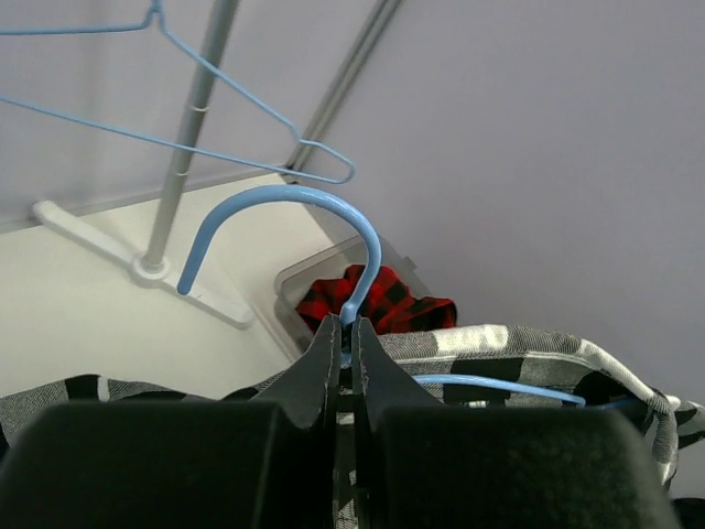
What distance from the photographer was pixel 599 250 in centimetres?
69.4

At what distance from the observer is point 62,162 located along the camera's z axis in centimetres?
62.0

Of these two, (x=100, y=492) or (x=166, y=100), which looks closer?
(x=100, y=492)

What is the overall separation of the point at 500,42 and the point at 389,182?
333mm

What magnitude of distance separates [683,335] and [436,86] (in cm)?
58.0

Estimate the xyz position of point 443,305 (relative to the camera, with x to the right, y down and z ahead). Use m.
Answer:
(0.132, 0.055, 0.635)

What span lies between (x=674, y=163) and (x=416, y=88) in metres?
0.439

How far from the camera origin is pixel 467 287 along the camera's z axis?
2.870ft

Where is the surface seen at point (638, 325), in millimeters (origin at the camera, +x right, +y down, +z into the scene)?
(463, 93, 693)

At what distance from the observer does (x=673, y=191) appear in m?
0.608

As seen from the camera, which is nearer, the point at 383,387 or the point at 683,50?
the point at 383,387

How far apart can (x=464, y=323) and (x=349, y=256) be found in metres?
0.284

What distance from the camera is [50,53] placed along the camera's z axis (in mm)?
486

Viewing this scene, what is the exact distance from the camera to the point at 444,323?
0.652 meters

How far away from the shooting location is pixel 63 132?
0.581 m

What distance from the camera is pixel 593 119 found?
25.36 inches

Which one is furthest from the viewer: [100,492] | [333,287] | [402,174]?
[402,174]
